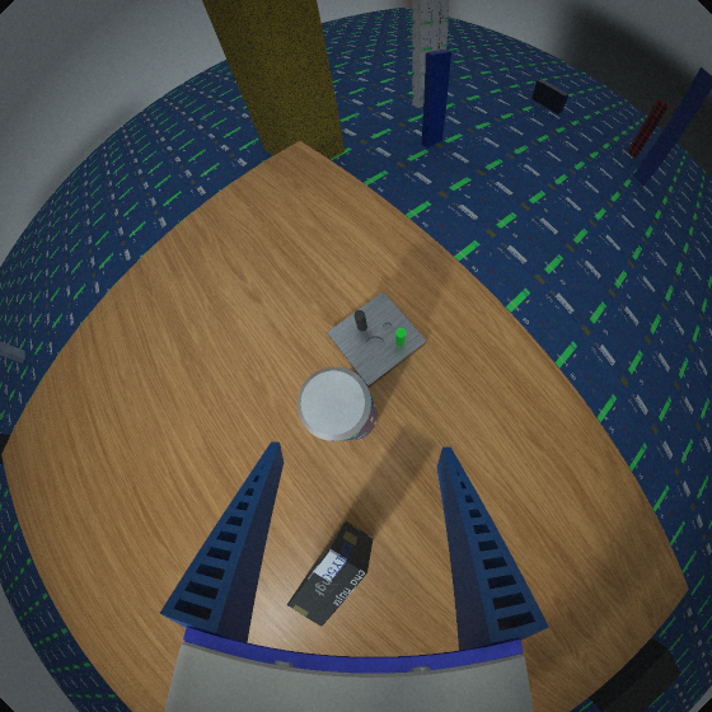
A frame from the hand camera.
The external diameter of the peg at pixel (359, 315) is 12 millimetres.
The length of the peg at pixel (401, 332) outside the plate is 31 millimetres.
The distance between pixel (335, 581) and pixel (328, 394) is 159 millimetres.
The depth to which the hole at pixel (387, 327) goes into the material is 3 millimetres.
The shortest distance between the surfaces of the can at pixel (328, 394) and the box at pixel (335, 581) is 93 millimetres.
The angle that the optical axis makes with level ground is 74 deg.
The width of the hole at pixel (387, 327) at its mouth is 11 millimetres.
